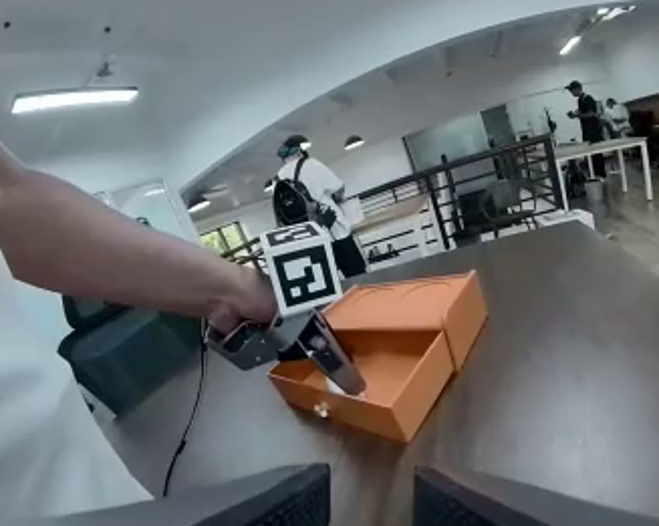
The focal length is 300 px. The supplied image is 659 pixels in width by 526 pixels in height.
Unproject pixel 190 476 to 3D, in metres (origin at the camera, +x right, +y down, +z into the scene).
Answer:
(-0.213, 0.300, 0.359)

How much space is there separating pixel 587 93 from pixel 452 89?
6.834 ft

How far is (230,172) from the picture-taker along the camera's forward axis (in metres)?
5.46

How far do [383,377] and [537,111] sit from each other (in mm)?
5161

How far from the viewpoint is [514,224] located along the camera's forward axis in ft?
9.29

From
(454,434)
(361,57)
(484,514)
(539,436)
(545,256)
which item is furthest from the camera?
(361,57)

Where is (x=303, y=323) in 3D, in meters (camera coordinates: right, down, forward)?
(-0.027, 0.060, 0.302)

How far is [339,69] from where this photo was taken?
3.44m

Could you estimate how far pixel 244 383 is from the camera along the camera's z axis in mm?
581

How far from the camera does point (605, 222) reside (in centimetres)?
257.7

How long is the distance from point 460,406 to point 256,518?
0.974 ft

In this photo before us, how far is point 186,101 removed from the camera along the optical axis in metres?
4.18

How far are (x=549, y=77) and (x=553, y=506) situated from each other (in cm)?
545.3

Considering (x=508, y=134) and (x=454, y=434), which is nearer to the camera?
(x=454, y=434)

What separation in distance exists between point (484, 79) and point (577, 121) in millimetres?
1551

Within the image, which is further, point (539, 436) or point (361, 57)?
point (361, 57)

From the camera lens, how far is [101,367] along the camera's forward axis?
819 mm

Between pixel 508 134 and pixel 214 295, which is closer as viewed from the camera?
pixel 214 295

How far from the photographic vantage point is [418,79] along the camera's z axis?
408.8cm

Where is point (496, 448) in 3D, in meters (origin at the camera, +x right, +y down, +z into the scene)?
(0.153, 0.167, 0.219)

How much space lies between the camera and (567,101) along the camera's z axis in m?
3.59

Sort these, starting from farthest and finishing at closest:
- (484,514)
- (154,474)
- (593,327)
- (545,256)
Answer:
(545,256)
(154,474)
(593,327)
(484,514)

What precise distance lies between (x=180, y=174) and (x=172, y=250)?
16.989ft
